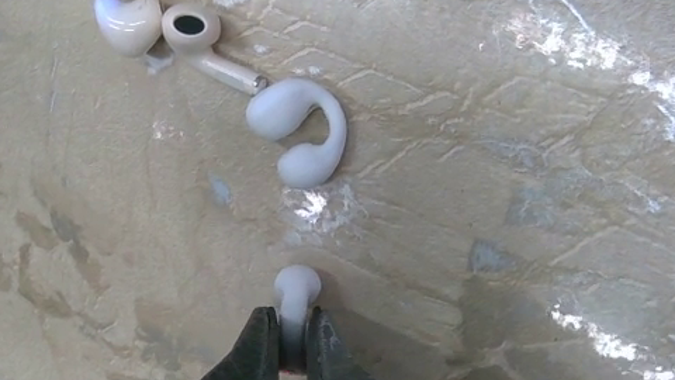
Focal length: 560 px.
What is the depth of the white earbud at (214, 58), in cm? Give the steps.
True size ≈ 2.5 cm
Edge pixels: (175, 5), (237, 89)
Apparent size = sqrt((237 - 175)^2 + (89 - 5)^2) = 104 px
Depth = focal length * true size / apparent size = 560 * 2.5 / 104 = 13.5 cm
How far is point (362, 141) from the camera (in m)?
0.144
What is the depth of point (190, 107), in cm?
15.9
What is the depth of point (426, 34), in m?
0.133
